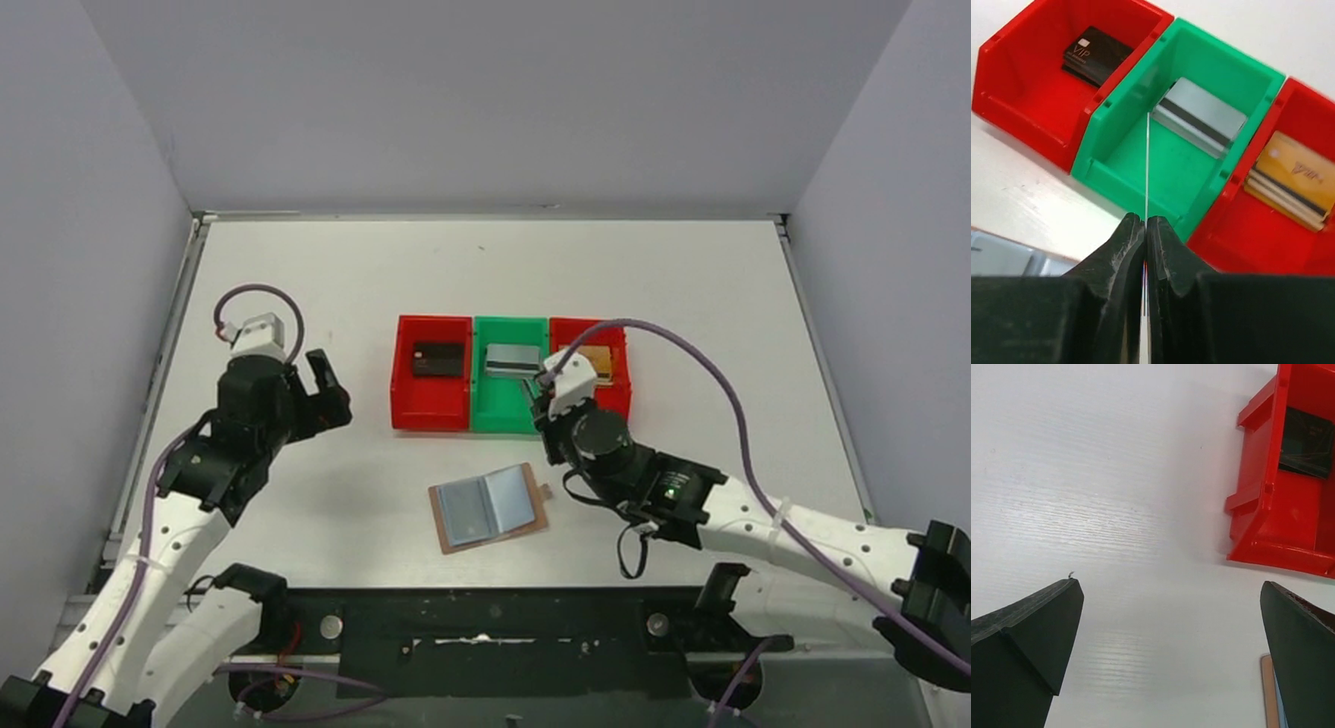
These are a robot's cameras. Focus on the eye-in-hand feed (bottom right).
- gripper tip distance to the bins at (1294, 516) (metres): 0.239
